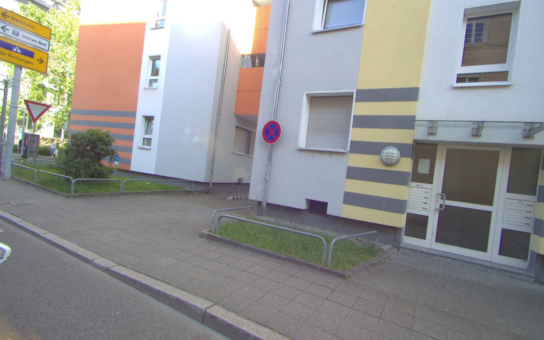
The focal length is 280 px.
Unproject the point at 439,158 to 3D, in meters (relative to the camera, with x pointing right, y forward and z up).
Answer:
(3.45, 5.79, 0.38)

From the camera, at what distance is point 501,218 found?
524 centimetres

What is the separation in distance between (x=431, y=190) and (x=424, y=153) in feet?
2.50

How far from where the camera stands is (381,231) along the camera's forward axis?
6.03m

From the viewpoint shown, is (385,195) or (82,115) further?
(82,115)

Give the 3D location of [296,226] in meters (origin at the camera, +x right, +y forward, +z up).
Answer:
(0.54, 6.58, -1.11)

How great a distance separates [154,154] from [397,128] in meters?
11.0

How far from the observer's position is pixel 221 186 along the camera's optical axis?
13.4 metres

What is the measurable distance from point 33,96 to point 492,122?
116 ft

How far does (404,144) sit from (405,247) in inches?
80.2

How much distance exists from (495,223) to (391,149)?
2289 mm

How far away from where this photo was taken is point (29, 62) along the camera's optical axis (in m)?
9.57

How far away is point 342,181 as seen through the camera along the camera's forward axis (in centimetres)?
634

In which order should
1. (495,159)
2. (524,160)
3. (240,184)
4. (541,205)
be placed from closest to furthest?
(541,205) < (524,160) < (495,159) < (240,184)

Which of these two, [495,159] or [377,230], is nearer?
[377,230]

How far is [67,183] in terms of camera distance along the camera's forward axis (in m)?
8.92

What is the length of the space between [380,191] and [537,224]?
2668 mm

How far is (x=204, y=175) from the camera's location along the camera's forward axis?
11.9 m

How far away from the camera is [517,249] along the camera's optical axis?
519 cm

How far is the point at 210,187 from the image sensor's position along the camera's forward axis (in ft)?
39.6

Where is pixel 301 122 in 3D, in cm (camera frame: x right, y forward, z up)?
(69, 692, 132)

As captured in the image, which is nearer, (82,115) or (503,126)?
(503,126)

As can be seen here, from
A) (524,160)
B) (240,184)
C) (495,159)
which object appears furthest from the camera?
(240,184)
